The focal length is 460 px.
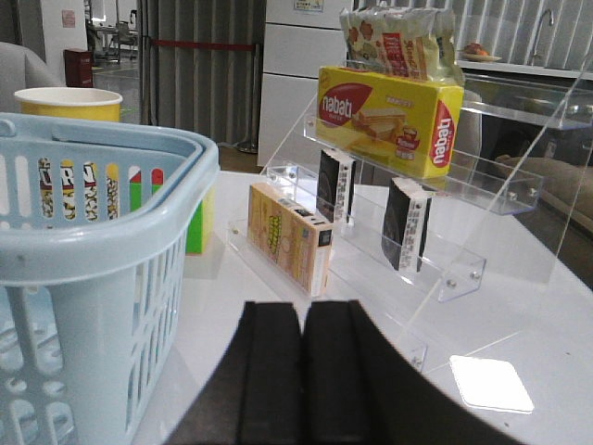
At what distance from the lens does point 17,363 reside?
0.786ft

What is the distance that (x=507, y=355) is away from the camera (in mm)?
445

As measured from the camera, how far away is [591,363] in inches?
17.49

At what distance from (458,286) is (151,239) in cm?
27.3

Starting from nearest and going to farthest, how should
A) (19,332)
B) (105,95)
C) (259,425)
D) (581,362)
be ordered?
(259,425)
(19,332)
(581,362)
(105,95)

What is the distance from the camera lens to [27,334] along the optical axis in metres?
0.22

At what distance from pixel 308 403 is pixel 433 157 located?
40.6 centimetres

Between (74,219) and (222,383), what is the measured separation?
0.37m

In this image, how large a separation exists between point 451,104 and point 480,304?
0.773ft

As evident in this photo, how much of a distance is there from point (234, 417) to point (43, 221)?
390 mm

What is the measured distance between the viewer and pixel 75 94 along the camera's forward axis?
606 mm

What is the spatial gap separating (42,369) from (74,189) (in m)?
0.20

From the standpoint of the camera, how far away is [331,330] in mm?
101

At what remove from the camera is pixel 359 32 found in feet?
1.79

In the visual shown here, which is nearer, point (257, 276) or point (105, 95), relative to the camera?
point (257, 276)

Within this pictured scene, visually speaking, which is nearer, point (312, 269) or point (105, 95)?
point (312, 269)

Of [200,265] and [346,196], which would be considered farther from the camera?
[200,265]

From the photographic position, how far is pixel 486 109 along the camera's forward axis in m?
0.45

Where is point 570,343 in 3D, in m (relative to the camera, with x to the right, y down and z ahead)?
(0.284, 0.135, 0.473)

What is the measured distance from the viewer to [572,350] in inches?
18.14

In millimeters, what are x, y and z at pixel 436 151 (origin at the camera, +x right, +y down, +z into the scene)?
(142, -60, 455)

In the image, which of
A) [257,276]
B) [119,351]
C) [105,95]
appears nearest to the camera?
[119,351]

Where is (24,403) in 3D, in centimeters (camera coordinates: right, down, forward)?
(-14.6, 10.4, 25.0)
